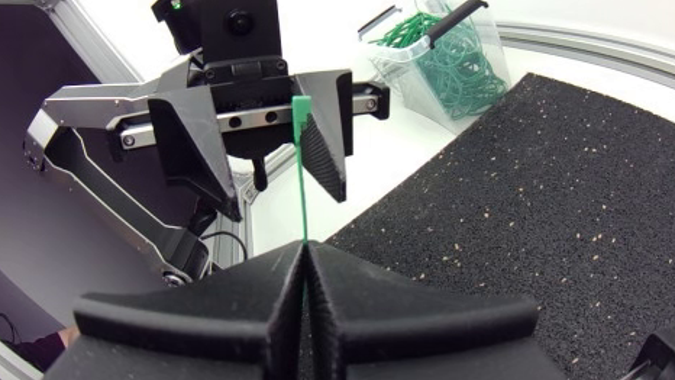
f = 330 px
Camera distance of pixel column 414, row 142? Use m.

Roughly 0.566 m.

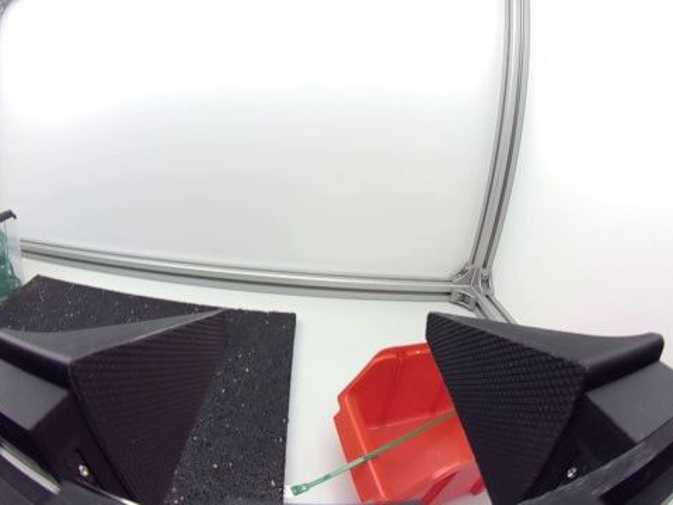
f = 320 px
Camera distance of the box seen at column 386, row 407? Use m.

Roughly 0.329 m.

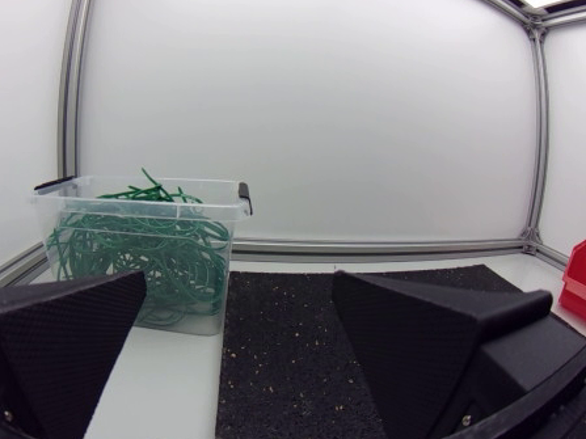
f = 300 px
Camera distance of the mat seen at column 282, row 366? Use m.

Roughly 0.299 m.

